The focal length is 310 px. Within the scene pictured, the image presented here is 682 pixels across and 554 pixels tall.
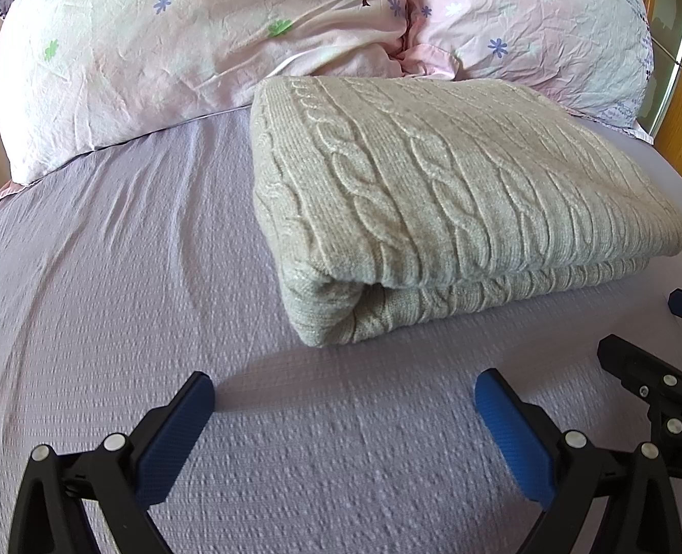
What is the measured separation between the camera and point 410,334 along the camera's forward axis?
0.121 m

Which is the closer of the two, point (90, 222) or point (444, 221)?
point (444, 221)

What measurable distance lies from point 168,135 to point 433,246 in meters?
0.268

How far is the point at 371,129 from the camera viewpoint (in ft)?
0.353

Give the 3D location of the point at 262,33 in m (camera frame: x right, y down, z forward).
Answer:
(-0.071, -0.221, 0.214)

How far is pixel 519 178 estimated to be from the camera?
0.098 metres

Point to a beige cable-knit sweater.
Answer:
[450,200]

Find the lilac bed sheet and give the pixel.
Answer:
[144,261]

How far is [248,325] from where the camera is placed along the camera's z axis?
12.3cm

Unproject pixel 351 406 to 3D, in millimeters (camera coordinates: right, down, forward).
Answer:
(3, 45, 103)

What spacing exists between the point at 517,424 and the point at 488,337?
51mm

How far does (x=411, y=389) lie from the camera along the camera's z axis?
4.21 inches

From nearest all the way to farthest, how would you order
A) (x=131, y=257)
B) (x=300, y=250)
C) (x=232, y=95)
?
(x=300, y=250)
(x=131, y=257)
(x=232, y=95)

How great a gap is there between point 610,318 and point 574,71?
355 millimetres

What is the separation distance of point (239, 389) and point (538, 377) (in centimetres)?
12.0

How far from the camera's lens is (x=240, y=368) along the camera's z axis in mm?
110

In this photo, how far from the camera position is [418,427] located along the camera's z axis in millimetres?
98

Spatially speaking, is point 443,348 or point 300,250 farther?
point 443,348

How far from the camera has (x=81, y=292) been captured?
13.5 centimetres
